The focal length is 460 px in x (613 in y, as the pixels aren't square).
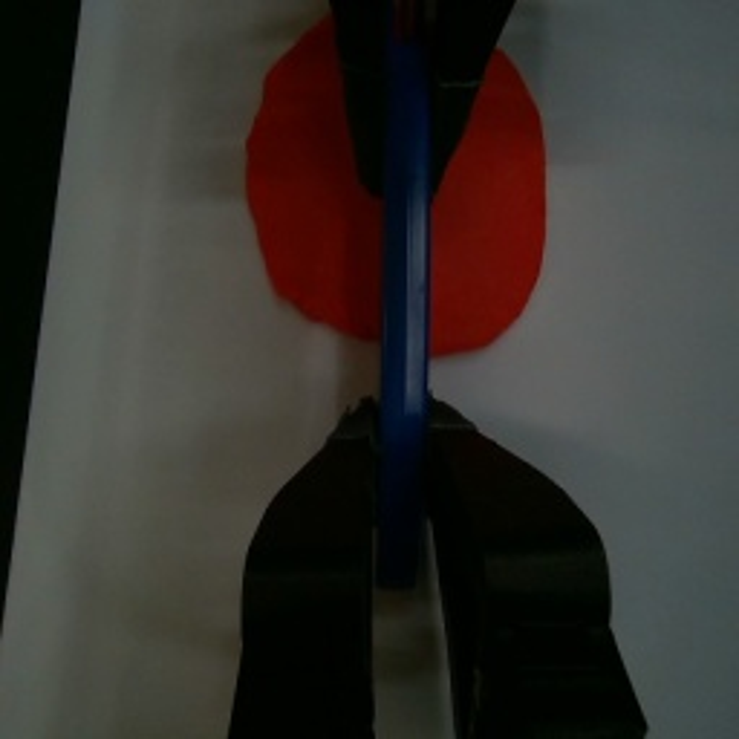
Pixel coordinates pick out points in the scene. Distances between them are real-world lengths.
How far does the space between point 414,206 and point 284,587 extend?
0.270 feet

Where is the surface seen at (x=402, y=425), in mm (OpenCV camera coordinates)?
(9, 11, 119)

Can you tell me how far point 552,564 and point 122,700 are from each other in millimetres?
149

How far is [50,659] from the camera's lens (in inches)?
6.08

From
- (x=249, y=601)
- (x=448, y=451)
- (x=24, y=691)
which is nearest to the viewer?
(x=249, y=601)

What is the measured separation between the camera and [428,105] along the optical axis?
0.12 metres

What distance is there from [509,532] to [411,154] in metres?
0.08

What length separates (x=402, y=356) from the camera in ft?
0.39

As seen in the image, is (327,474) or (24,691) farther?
(24,691)

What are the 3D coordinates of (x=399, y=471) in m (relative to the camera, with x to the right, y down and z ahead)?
(0.008, 0.020, 0.118)

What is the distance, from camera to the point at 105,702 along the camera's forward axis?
0.15 m

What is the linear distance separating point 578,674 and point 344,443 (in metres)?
0.06

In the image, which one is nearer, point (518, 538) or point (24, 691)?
point (518, 538)

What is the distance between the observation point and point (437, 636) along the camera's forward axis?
5.71 inches

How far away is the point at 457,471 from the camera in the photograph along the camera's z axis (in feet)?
0.31

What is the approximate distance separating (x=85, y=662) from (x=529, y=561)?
156 millimetres

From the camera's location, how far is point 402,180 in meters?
0.12

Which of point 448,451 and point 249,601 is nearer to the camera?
point 249,601

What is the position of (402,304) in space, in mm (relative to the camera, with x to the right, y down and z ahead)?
(9, -13, 121)

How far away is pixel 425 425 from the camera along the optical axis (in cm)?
11.7

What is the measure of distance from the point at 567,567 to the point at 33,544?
0.18m

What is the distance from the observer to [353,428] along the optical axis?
114mm

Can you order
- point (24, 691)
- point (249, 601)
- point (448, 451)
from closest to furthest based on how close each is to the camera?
point (249, 601), point (448, 451), point (24, 691)
